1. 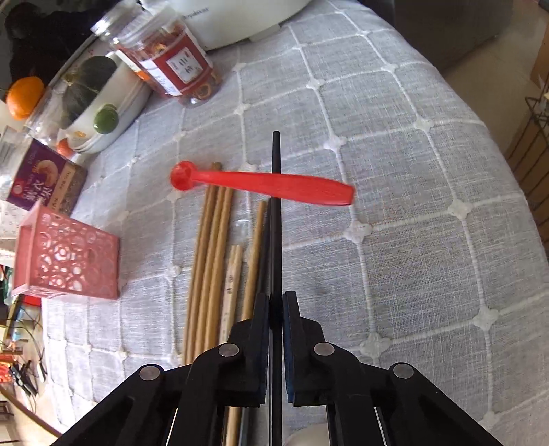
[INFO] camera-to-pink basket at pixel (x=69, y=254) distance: 163 mm
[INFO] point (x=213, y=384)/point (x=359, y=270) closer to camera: point (x=213, y=384)
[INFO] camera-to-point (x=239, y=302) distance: 164 mm
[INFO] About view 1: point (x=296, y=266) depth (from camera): 160 mm
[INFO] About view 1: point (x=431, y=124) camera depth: 152 mm
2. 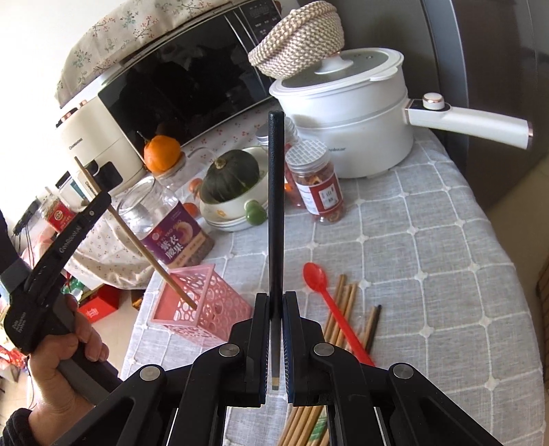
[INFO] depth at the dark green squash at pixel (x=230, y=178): 405 mm
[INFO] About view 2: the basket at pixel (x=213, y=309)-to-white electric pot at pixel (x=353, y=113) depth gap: 56 mm
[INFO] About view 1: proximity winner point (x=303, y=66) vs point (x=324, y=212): point (x=324, y=212)
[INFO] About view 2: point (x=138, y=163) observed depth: 640 mm
